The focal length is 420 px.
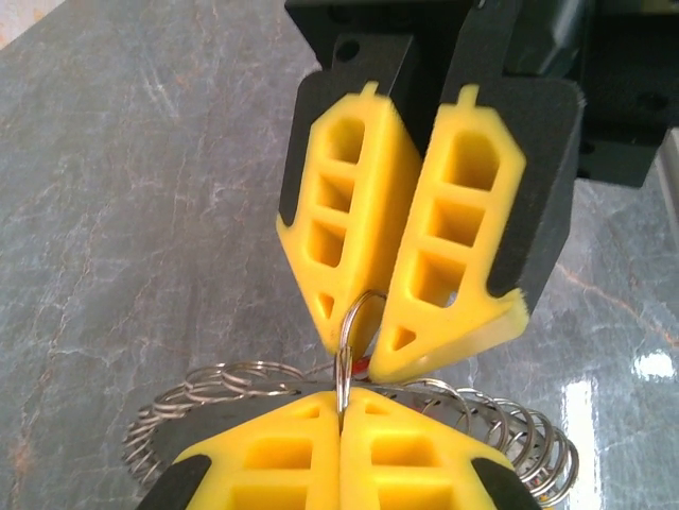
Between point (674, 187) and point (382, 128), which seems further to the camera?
point (674, 187)

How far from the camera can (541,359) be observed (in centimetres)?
23.9

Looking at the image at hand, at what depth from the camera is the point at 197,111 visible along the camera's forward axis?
40.4 cm

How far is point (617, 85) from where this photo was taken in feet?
0.298

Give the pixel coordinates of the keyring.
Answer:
[342,367]

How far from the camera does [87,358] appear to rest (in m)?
0.260

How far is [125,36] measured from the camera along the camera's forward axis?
50.5 centimetres

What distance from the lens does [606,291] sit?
0.855ft

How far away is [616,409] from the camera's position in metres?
0.220

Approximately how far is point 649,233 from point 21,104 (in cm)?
58.2

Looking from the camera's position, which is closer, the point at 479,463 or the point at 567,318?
the point at 479,463

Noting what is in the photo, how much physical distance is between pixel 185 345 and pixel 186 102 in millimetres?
265

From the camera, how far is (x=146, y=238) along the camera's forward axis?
0.314m

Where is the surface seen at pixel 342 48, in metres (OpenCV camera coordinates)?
(0.002, -0.050, 0.101)

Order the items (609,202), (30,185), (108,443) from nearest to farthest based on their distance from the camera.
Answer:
(108,443) → (609,202) → (30,185)

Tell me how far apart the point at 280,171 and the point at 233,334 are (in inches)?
5.74

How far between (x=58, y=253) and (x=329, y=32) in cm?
29.5

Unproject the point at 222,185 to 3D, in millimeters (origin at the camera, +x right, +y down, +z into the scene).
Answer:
(-92, -58, 341)
